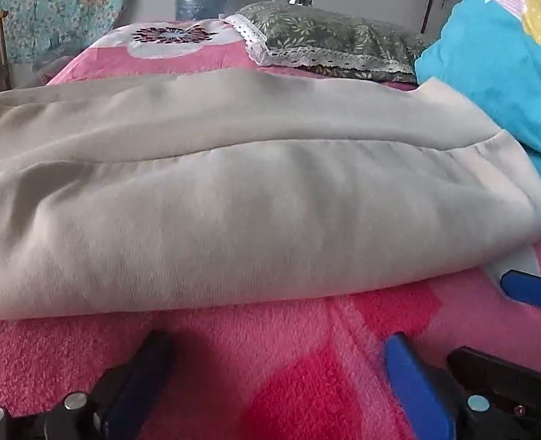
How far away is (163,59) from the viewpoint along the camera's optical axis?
325mm

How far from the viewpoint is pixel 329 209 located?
109 mm

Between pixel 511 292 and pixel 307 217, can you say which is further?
pixel 511 292

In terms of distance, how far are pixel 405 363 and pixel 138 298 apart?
89 mm

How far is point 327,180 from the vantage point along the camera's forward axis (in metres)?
0.12

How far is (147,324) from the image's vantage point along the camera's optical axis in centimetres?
10.8

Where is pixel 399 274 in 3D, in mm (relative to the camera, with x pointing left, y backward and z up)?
(-50, -115, -21)

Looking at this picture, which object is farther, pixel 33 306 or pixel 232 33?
pixel 232 33

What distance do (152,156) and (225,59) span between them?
269 millimetres

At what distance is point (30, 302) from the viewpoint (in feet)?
0.26

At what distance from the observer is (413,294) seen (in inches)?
5.08

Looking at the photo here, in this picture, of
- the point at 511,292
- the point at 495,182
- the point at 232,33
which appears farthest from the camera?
the point at 232,33

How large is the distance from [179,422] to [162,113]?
138 millimetres

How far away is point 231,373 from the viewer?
3.93 inches

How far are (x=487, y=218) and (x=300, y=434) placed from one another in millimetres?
139

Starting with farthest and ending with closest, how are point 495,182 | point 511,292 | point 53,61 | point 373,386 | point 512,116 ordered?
point 53,61 → point 512,116 → point 495,182 → point 511,292 → point 373,386

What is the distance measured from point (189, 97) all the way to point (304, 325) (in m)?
0.13

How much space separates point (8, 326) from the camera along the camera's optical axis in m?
0.09

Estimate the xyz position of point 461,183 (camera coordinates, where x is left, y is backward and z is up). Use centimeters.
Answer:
(-11.2, -16.1, 2.5)

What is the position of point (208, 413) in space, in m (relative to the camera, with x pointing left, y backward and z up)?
(0.021, -0.088, -0.063)

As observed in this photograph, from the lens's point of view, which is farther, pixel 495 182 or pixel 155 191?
pixel 495 182

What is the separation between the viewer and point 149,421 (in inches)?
3.25

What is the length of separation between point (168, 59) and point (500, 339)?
40.2cm
